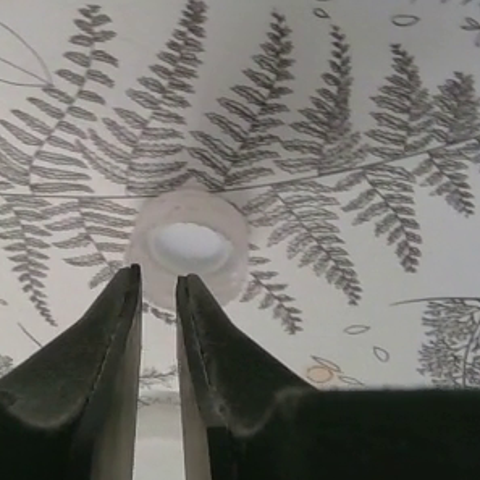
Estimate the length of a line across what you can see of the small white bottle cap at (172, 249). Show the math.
Real span ≈ 3.1 cm
Opposite edges: (130, 249), (248, 249)
Apparent span = 248 - 130 = 118 px
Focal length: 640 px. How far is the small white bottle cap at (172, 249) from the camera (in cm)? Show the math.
Distance from the camera = focal length * real span / apparent span = 640 * 3.1 / 118 = 16.8 cm
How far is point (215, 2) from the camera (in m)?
0.13
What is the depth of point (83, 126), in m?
0.15
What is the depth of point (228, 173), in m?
0.15
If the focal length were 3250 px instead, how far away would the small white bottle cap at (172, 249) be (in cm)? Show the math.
Distance from the camera = focal length * real span / apparent span = 3250 * 3.1 / 118 = 85.4 cm
